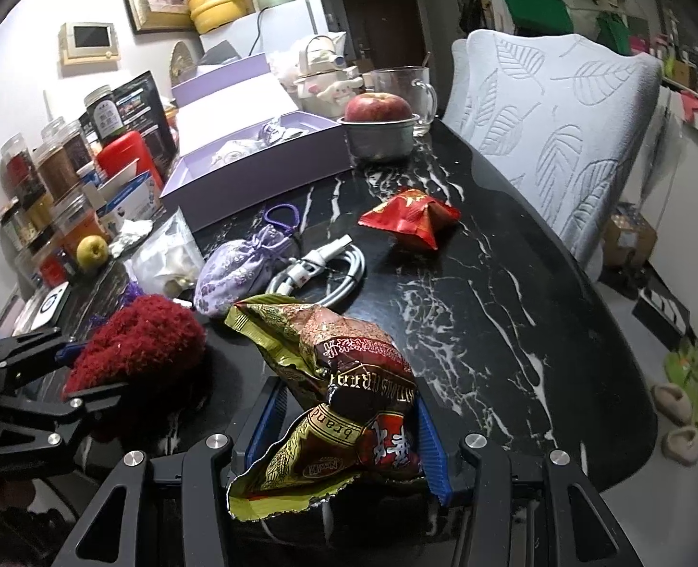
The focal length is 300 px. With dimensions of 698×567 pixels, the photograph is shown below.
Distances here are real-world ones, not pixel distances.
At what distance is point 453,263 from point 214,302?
15.9cm

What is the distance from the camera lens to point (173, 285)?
0.690 feet

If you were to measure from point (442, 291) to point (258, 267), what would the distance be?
117 millimetres

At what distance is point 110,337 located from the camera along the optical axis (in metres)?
0.127

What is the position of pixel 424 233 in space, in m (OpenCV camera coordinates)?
(0.048, -0.033, 0.185)

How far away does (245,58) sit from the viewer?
0.497 metres

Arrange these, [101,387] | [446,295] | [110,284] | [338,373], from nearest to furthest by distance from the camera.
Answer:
[338,373] → [101,387] → [446,295] → [110,284]

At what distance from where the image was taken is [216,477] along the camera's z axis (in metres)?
0.058

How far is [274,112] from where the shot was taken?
46.1 cm

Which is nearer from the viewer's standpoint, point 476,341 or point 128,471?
point 128,471

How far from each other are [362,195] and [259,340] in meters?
0.218

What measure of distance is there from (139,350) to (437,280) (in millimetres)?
178

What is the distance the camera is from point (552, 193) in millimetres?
322

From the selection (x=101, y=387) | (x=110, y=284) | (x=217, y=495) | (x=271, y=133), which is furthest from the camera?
(x=271, y=133)

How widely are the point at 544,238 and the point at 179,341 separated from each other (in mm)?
258

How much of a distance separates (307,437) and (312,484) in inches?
0.62

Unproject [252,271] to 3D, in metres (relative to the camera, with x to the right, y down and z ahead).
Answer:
(-0.062, -0.008, 0.183)

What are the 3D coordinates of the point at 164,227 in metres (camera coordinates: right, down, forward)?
(-0.168, -0.054, 0.229)

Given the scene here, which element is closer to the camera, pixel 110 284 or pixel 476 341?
pixel 476 341

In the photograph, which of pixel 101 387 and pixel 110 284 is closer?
pixel 101 387

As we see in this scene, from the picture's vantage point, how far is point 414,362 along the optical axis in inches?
5.70

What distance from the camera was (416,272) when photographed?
192 millimetres

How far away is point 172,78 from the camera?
578mm
